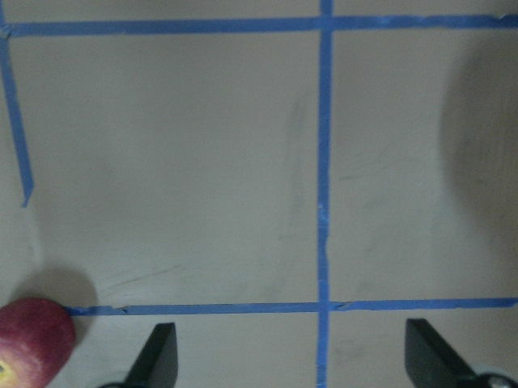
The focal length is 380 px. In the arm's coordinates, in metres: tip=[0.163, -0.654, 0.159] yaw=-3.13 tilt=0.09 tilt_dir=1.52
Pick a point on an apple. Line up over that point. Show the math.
Apple: pixel (36, 326)
Where the gripper would land: (276, 224)
Error right in the picture ~ -0.194 m
Error up in the picture ~ -0.072 m
Picture right, in the arm's axes = (cos(yaw), sin(yaw)) = (cos(-3.13), sin(-3.13)) = (-1.000, -0.012)
Picture up, in the arm's axes = (-sin(yaw), cos(yaw)) = (0.012, -1.000)
Move = error right * picture right + error up * picture up = -0.194 * (-1.000, -0.012) + (-0.072) * (0.012, -1.000) = (0.193, 0.074) m
Target = tip + move = (0.163, -0.654) + (0.193, 0.074) = (0.356, -0.580) m
Length of the move = sqrt(0.193**2 + 0.074**2) = 0.207 m
Lined up before moving (within 0.02 m)? 0.207 >= 0.02, so no
